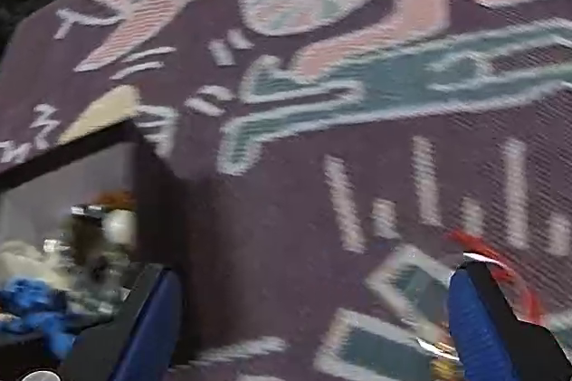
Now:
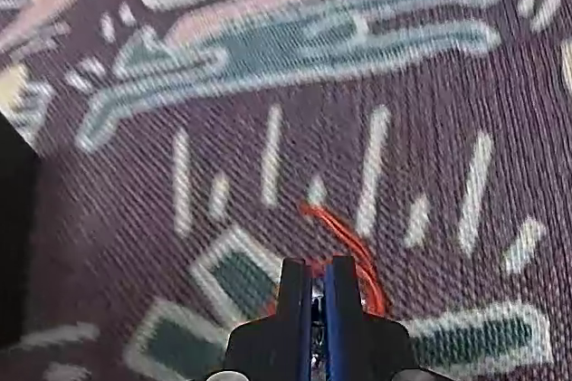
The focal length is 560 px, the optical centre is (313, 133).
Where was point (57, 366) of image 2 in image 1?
[245, 377]
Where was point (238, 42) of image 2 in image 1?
[368, 74]
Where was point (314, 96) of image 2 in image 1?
[453, 127]
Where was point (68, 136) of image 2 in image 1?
[208, 159]
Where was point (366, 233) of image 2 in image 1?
[517, 244]
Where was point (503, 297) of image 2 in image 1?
out of view
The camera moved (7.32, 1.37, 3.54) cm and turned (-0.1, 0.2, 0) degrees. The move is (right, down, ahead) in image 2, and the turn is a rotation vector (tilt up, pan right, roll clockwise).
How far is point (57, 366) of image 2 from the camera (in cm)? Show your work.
Same point in image 1: (245, 377)
Lens distortion: too large to triangulate
Depth ≈ 19.6 cm
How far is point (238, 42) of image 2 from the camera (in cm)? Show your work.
Same point in image 1: (368, 74)
Lens distortion: small
Corrected for the turn = (368, 74) rotated by (0.1, -0.2, 0) degrees = (366, 73)
Disparity in x = 366 - 238 = 128 px
Pixels from centre = 366 - 313 = 53 px
Depth = (focal length * move right - pixels from centre * move ahead) / disparity = (560 * 7.32 - 53 * 3.54) / 128 = (4099.2 - 187.62) / 128 = 3911.58 / 128 = 30.6 cm
